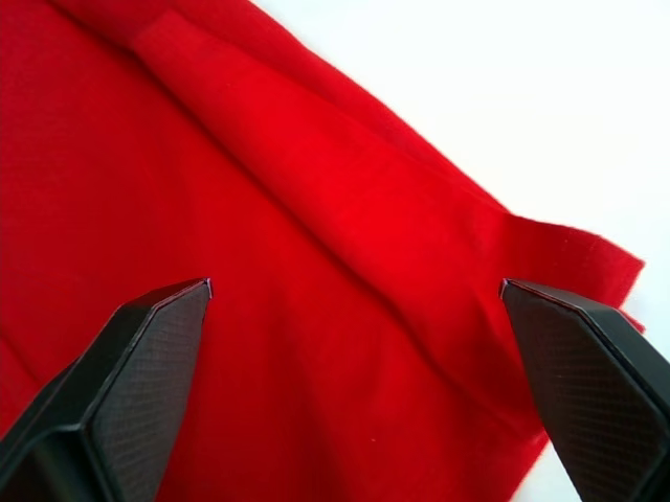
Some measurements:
need distance the spot at 485,152 to the spot at 162,390
Use inches. Just the number.
Answer: 4.5
need distance the spot at 289,201 to the spot at 572,424
Use inches. Just the number.
Answer: 3.4
need distance the spot at 326,174 to the spot at 499,484
Use inches. Just the number.
Answer: 3.6
For this image, determine the depth of the spot at 162,390. Use inches. Just the number.
Answer: 2.9
Guess how far the spot at 572,424 is from the lens. Use inches. Just the number.
Answer: 2.9
How far off is the spot at 257,263 from whoever took this picture? Use inches. Just the number.
Answer: 4.6
